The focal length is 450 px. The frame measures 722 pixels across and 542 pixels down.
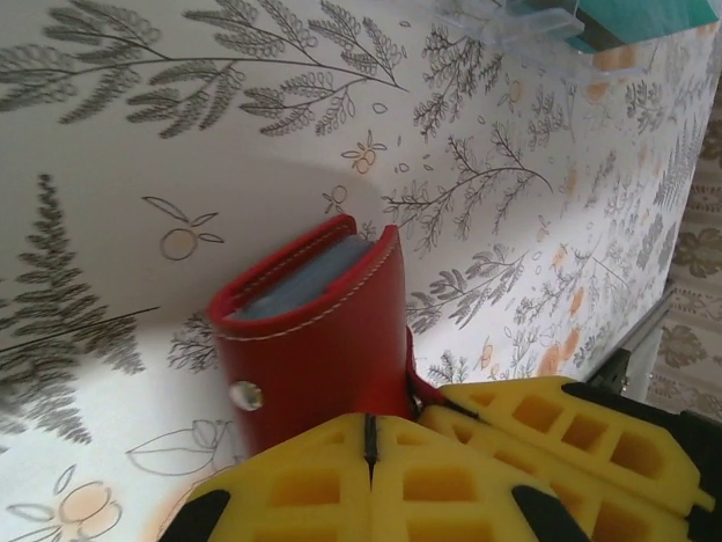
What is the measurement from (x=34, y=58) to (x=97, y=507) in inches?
4.03

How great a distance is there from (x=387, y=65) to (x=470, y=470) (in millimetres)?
120

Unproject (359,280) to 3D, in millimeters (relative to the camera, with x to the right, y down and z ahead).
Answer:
(0, 2, 104)

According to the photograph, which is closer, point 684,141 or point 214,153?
point 214,153

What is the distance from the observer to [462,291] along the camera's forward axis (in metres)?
0.210

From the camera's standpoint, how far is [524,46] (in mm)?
194

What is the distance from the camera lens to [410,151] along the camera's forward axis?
159 mm

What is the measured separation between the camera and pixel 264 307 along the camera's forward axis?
10.5cm

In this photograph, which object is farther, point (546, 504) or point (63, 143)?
point (63, 143)

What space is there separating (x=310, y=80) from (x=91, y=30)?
0.176 ft

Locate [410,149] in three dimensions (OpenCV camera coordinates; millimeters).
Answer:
(17, -43, 159)

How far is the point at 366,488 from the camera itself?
6.3 cm

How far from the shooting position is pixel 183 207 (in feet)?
0.352

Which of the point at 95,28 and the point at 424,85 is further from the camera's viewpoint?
the point at 424,85

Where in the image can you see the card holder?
(317, 335)

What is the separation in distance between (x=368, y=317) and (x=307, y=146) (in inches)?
2.11

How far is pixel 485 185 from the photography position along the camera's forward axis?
200 millimetres

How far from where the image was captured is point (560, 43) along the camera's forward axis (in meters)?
0.215
